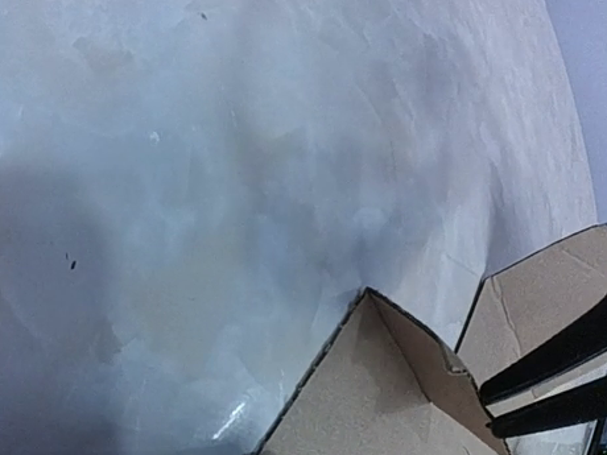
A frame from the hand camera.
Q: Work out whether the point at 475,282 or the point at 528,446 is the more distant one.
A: point at 528,446
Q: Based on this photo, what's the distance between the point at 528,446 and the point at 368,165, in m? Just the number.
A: 0.210
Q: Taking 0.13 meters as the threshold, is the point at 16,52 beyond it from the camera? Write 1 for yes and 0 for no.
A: 0
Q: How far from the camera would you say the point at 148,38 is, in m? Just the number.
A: 0.087
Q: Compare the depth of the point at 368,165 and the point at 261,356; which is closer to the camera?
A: point at 261,356
